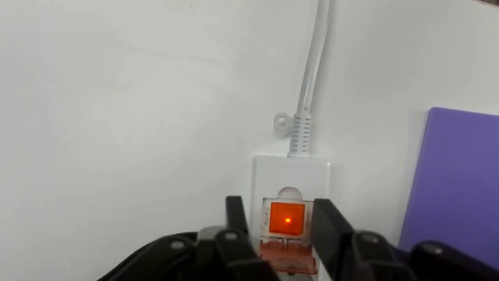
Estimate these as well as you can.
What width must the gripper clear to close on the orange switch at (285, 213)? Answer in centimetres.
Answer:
2 centimeters
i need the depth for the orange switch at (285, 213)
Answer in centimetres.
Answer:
23 centimeters
